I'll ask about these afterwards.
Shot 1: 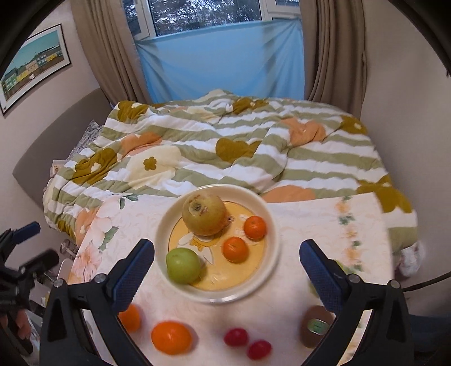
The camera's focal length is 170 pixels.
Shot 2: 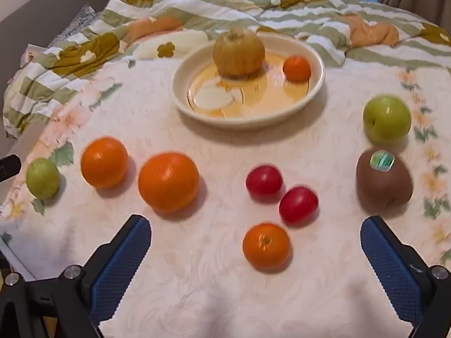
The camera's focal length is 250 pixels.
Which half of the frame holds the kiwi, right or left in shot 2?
Right.
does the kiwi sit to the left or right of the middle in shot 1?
Right.
